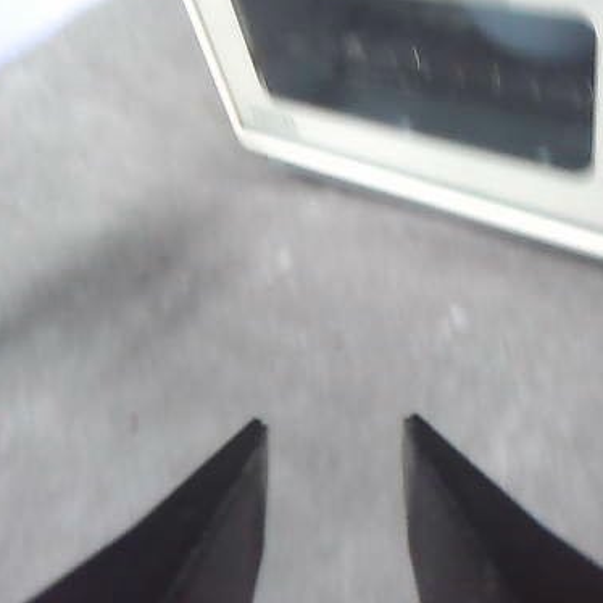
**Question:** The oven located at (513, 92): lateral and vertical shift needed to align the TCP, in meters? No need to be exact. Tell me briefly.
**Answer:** Correction is 0.09 metres right and 0.02 metres up.

